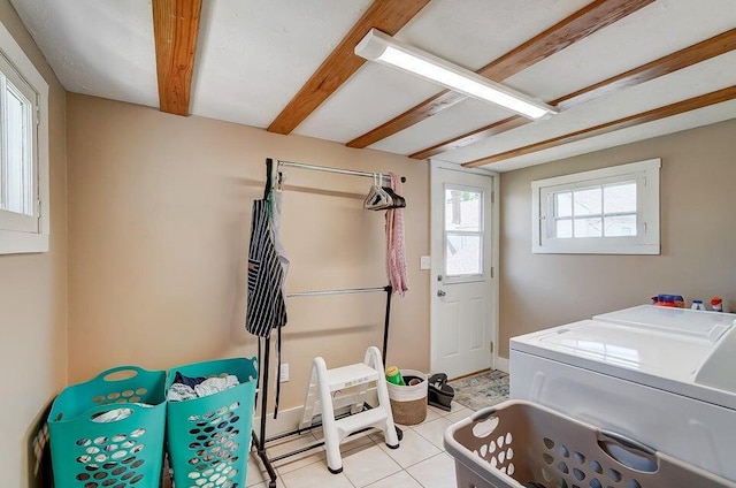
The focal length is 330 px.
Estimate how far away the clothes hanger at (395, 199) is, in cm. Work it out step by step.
Edges: (382, 187), (405, 206)
Real size parallel to the image plane ≈ 22.2 cm
Size in the image = √((405 − 382)² + (206 − 187)²) = 30 px
Distance = focal length × real size / size in the image = 330 × 22.2 / 30 = 244.2 cm
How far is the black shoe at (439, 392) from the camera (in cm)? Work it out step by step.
Edges: (441, 372), (441, 409)
Real size parallel to the image plane ≈ 31.5 cm
Size in the image = 409 − 372 = 37 px
Distance = focal length × real size / size in the image = 330 × 31.5 / 37 = 280.9 cm
